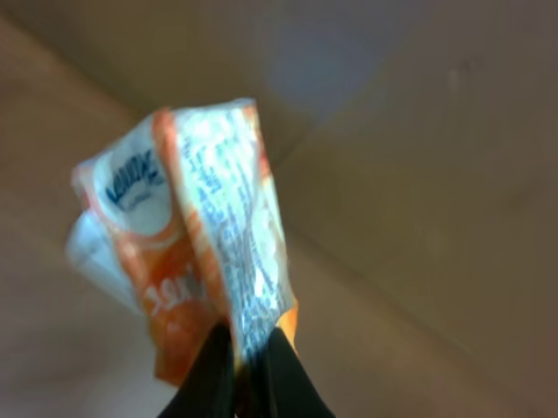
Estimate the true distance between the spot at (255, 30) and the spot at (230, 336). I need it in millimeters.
243 millimeters.

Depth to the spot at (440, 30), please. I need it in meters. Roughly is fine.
0.22 meters.

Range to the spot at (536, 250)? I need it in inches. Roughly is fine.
12 inches.

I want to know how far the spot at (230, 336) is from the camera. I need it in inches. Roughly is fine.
3 inches.

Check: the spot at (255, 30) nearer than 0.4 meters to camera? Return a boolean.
True

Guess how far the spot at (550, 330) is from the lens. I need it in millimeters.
339 millimeters.

